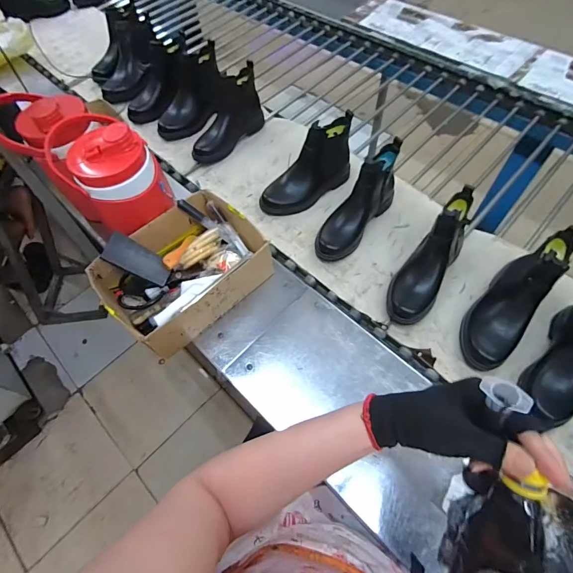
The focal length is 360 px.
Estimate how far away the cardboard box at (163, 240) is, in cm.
67.2
